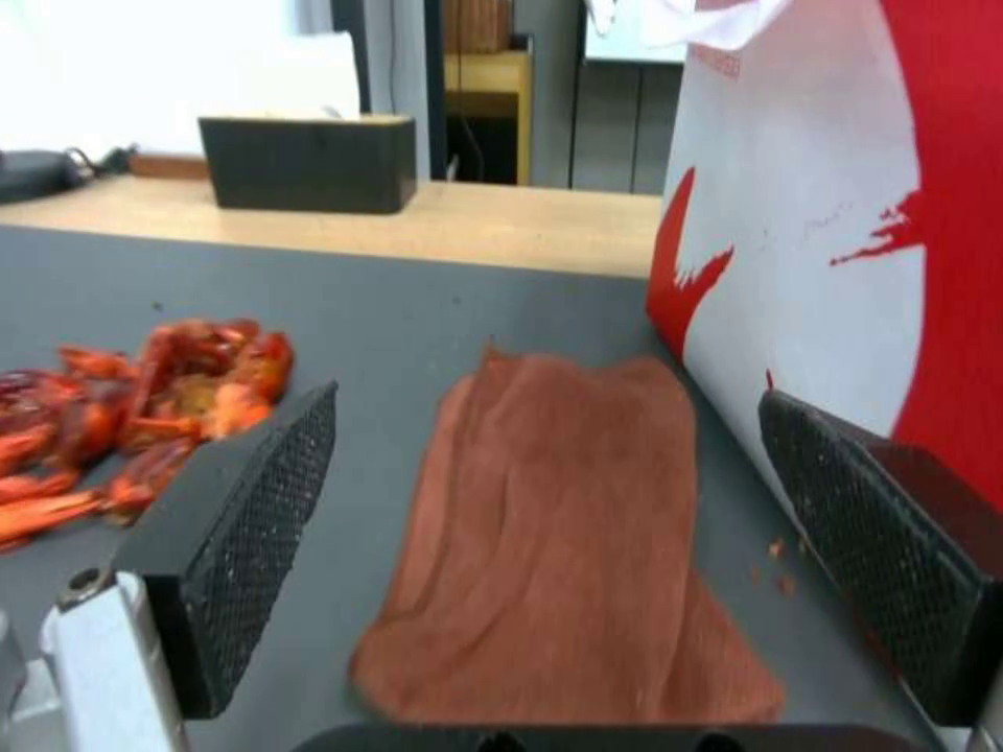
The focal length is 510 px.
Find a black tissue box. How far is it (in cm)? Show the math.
Position in the image: (270, 163)
Edge pixels: (208, 165), (415, 165)
Apparent size = 415 - 208 = 207 px
Real size ≈ 24.1 cm
Distance from the camera = focal length · real size / apparent size = 510 · 24.1 / 207 = 59.4 cm
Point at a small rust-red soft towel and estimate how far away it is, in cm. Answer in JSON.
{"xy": [549, 602], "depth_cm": 18.0}
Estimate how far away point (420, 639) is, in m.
0.17
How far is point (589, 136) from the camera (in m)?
2.60
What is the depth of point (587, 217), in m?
0.60
